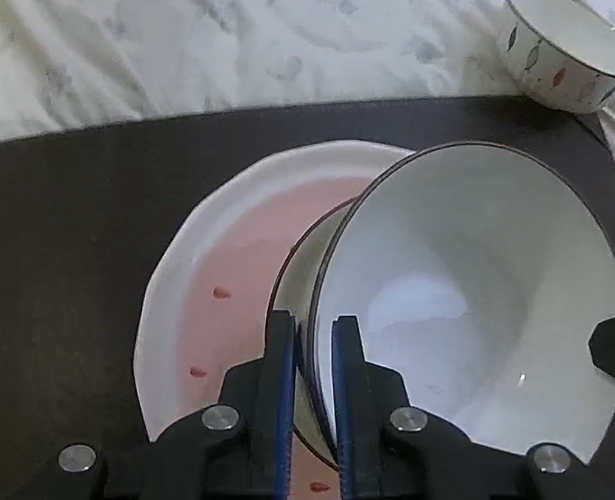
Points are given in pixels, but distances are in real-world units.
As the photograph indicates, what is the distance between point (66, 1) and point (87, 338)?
0.675 feet

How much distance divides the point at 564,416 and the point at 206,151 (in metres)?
0.207

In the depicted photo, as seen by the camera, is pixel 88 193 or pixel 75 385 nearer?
pixel 75 385

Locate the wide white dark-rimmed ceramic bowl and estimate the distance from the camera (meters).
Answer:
(468, 285), 0.146 meters

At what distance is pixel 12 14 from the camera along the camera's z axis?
223mm

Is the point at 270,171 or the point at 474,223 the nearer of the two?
the point at 474,223

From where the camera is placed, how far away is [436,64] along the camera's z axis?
287 millimetres

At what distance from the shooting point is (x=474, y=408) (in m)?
0.142

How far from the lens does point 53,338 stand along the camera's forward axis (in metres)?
0.201

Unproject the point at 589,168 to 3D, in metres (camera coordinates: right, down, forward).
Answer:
(0.210, -0.057, 0.296)

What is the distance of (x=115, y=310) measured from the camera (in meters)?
0.211

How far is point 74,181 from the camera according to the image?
0.219m

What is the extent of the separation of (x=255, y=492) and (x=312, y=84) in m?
0.240

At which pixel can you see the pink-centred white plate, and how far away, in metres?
[226, 270], 0.199 metres

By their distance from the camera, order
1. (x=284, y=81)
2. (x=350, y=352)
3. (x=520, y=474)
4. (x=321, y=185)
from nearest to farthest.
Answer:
(x=520, y=474) < (x=350, y=352) < (x=321, y=185) < (x=284, y=81)

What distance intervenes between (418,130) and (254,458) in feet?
0.782

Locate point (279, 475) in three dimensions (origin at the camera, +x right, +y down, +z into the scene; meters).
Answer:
(-0.004, 0.036, 0.069)

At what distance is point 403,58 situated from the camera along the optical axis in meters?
0.283

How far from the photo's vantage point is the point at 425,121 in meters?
0.273
